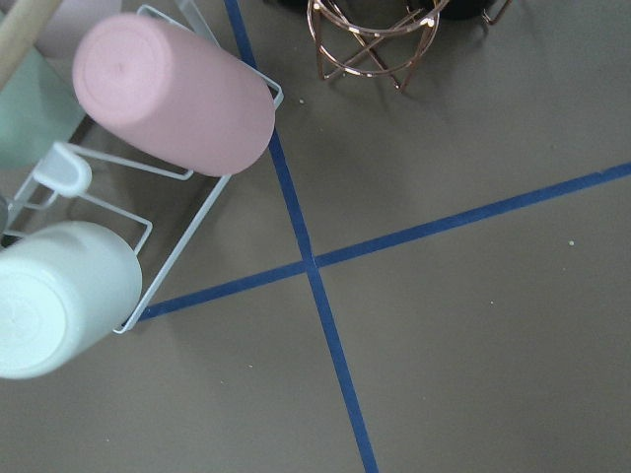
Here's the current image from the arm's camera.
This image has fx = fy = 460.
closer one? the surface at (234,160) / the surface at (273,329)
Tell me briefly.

That would be the surface at (234,160).

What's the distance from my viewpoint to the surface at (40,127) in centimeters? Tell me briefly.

It's 26.9 centimetres away.

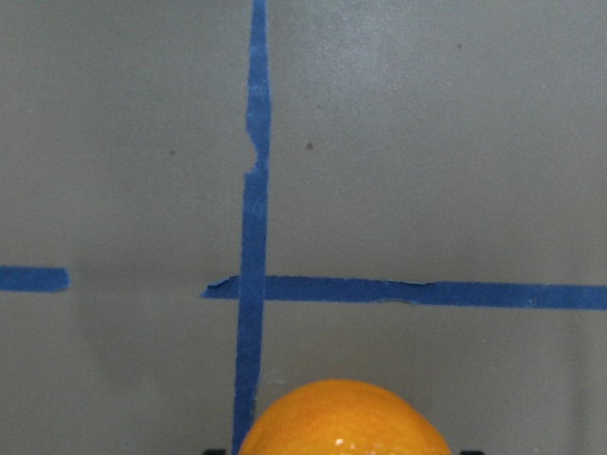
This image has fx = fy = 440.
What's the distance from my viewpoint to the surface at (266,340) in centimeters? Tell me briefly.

It's 17.3 centimetres away.

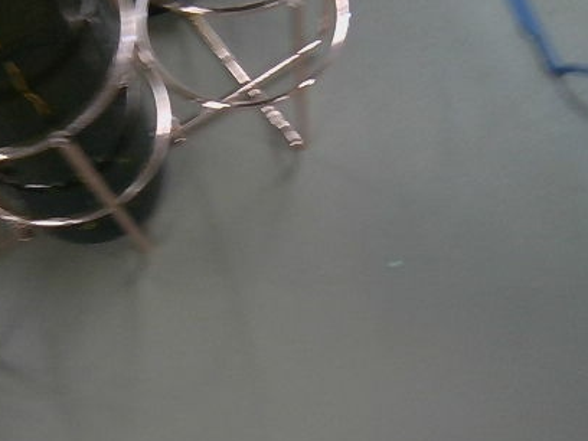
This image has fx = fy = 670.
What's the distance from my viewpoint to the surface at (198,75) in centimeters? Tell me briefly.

It's 33.6 centimetres away.

